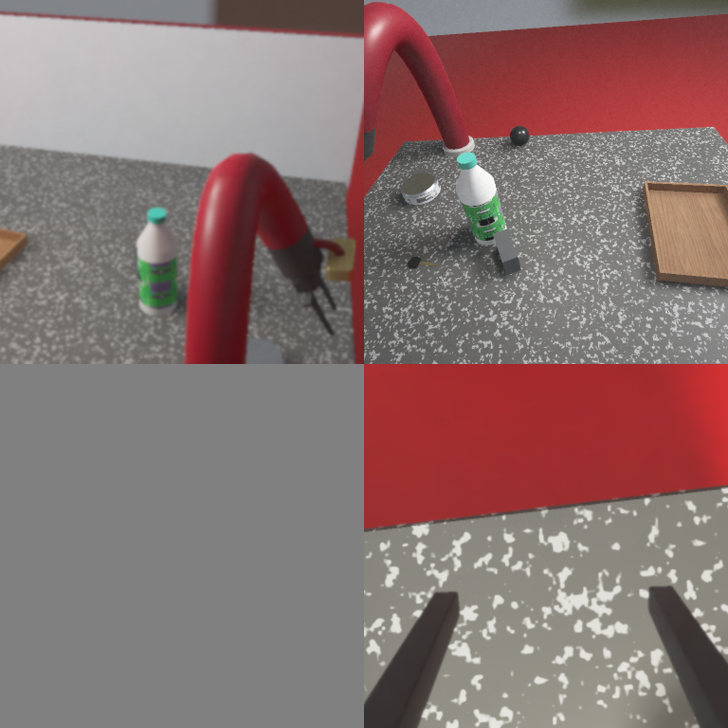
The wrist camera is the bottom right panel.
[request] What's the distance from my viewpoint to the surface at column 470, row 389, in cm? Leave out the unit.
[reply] 90.7
